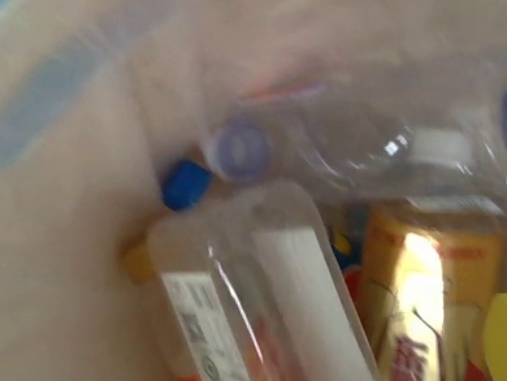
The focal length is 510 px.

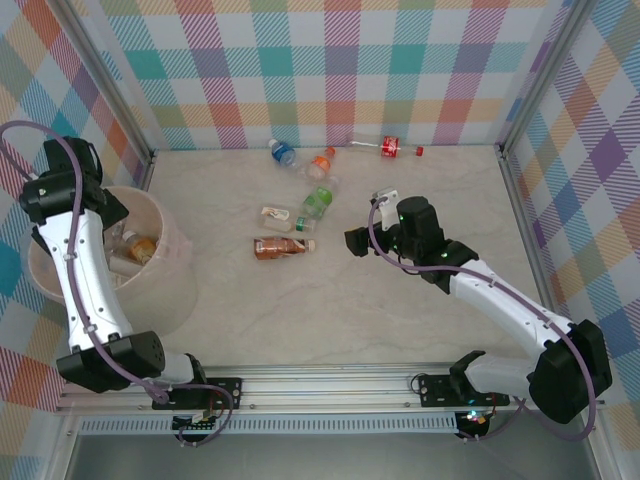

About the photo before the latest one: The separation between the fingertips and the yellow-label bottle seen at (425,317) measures 170mm.
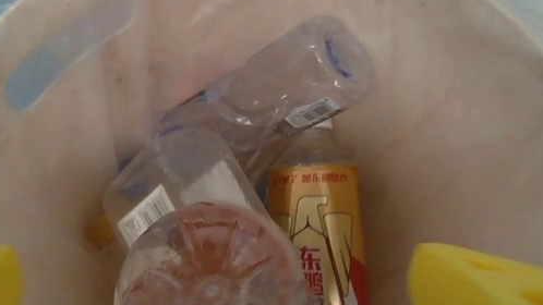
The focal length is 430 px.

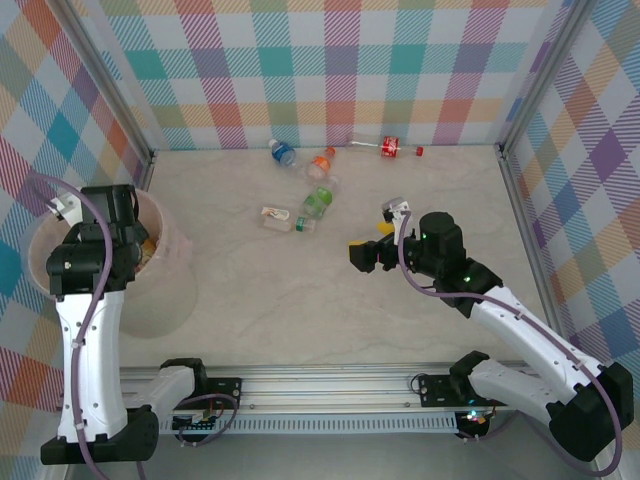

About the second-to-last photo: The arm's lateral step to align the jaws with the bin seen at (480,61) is 120mm right.
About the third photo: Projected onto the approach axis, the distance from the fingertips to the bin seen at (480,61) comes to 112mm.
